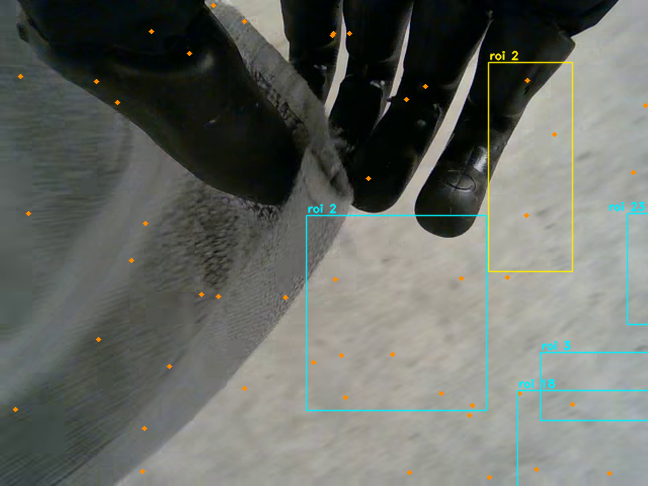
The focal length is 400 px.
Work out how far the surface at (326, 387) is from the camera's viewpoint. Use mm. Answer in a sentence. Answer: The surface at (326, 387) sits 543mm from the camera.
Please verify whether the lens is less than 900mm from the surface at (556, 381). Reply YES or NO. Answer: YES.
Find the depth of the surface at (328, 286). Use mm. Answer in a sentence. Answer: The surface at (328, 286) appears at a camera distance of 565mm.
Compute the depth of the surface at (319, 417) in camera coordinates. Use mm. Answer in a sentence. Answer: Seen from the camera, the surface at (319, 417) lies at a depth of 536mm.
